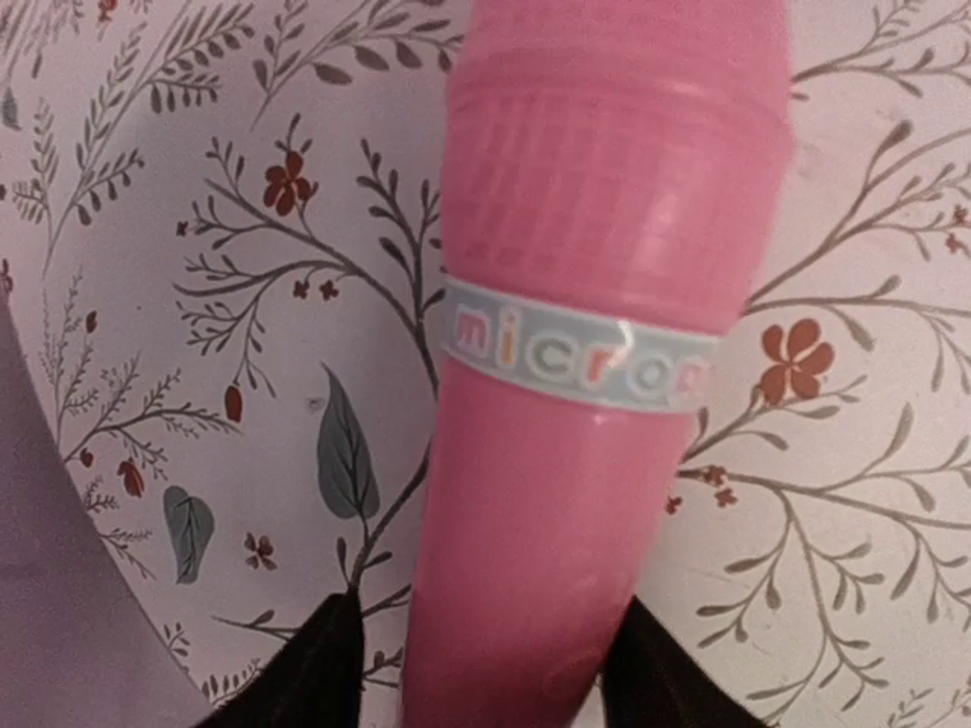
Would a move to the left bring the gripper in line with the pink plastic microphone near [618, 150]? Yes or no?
no

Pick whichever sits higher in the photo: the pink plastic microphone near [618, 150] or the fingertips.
the pink plastic microphone near [618, 150]

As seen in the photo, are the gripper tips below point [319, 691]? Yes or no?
no

